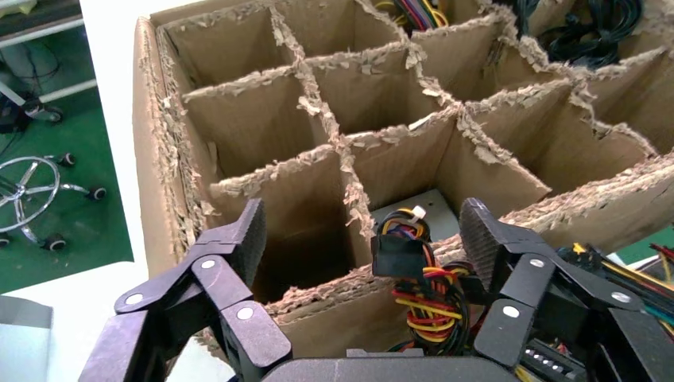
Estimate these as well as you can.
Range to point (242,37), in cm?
It's roughly 31.0cm from the lens.

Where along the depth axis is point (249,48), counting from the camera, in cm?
Roughly 32.1cm.

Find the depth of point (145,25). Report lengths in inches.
Maybe 10.5in.

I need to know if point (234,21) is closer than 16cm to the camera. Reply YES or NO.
NO

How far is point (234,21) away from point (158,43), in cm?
Looks like 6.5cm.

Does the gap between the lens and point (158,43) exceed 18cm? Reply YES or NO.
YES

